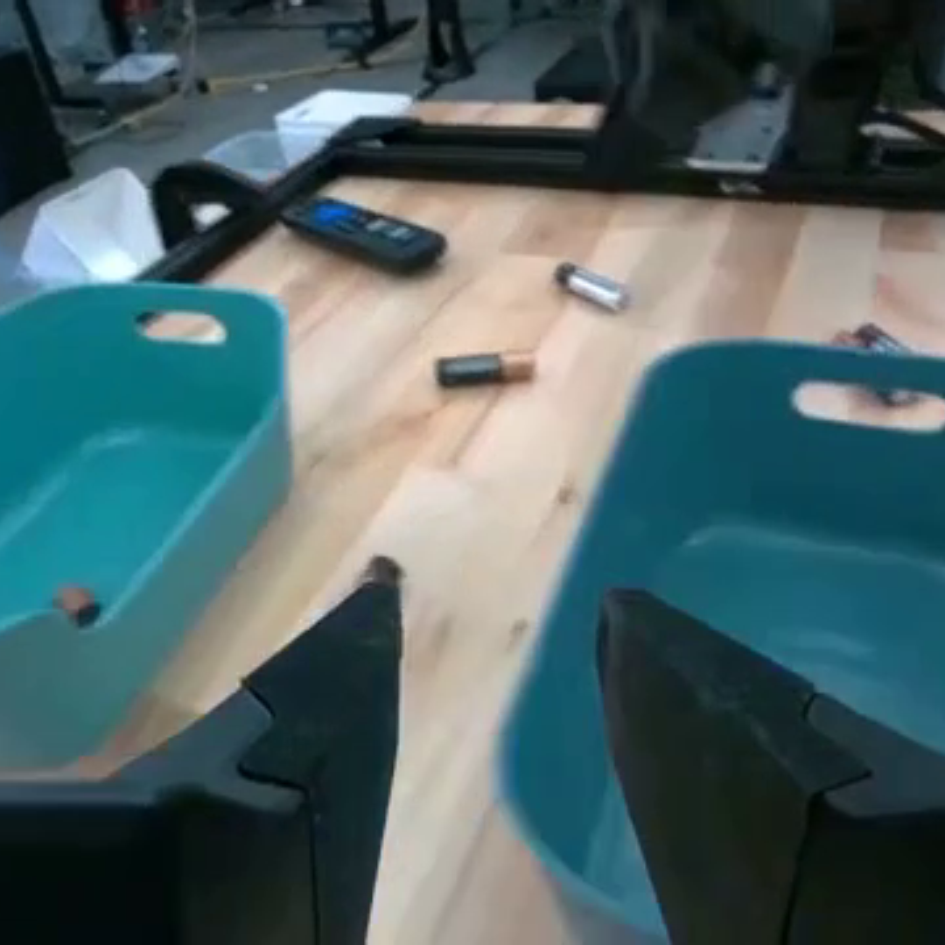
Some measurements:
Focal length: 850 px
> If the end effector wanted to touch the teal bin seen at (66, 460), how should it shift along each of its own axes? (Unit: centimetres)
In gripper coordinates, the offset from the fingertips to the teal bin seen at (66, 460) is 18.5 cm left, 7.6 cm down and 29.4 cm forward.
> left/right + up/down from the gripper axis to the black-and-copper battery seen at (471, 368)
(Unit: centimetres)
It's 1.3 cm right and 3.9 cm down in the gripper's frame.
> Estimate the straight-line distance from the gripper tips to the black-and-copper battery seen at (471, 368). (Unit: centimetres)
roughly 33.2 cm
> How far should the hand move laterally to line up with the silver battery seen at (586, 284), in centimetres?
About 8.2 cm right, I think.
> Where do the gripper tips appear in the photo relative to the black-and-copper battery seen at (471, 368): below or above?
The gripper tips appear below the black-and-copper battery seen at (471, 368) in the photo.
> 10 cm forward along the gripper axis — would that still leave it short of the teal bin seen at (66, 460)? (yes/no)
yes
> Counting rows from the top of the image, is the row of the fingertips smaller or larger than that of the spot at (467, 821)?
The row number is smaller for the fingertips.
